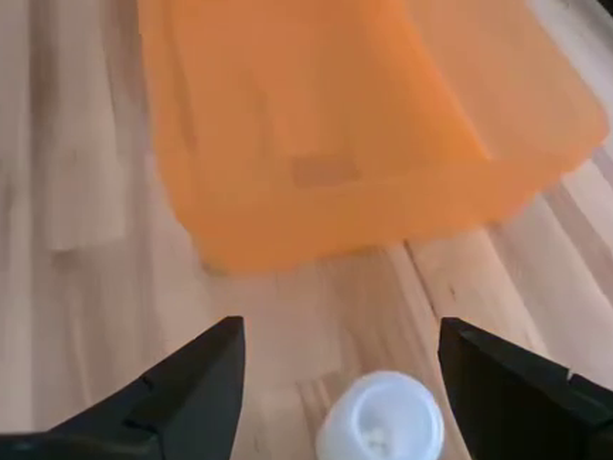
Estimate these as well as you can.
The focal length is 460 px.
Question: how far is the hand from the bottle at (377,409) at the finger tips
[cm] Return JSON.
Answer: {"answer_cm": 8.5}

